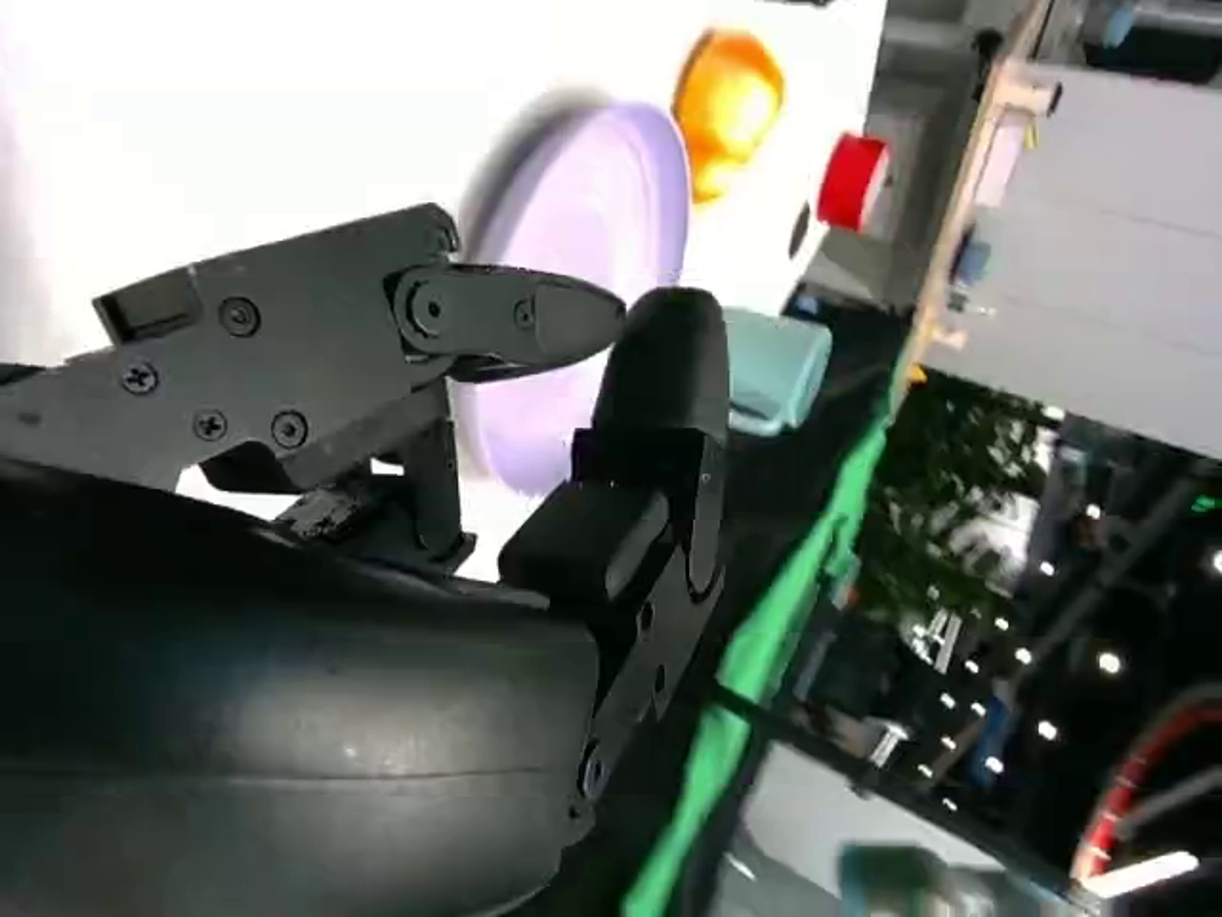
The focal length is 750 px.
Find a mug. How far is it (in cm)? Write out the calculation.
Location: (772, 373)
Edge pixels: (778, 318), (778, 432)
Apparent size = 432 - 318 = 114 px
True size: about 8.9 cm
Distance from the camera = focal length * true size / apparent size = 750 * 8.9 / 114 = 58.6 cm
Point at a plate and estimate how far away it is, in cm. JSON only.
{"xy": [583, 249], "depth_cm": 38.4}
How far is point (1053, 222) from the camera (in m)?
2.099
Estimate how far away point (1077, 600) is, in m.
4.530
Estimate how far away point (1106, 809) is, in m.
4.289
